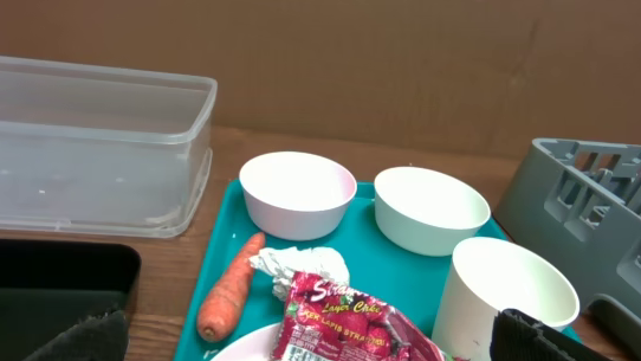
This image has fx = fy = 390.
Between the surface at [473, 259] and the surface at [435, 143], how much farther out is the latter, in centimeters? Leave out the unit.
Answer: 37.0
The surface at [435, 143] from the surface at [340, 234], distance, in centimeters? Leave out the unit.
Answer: 31.2
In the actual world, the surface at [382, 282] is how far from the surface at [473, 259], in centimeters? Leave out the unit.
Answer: 10.4
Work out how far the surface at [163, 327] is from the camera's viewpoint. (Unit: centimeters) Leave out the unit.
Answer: 27.4
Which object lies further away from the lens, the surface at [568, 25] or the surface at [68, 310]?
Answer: surface at [568, 25]
